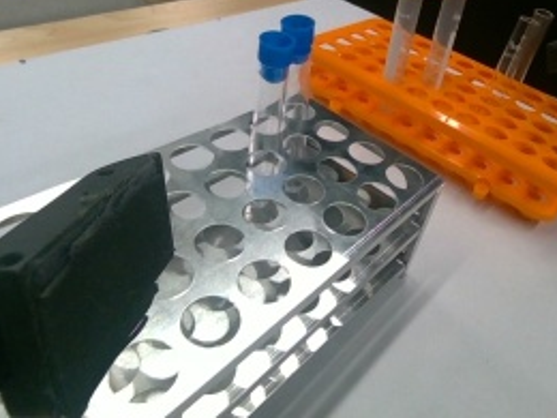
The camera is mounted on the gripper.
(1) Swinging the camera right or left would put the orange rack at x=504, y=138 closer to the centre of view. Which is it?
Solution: right
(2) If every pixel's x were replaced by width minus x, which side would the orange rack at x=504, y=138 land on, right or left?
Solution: left
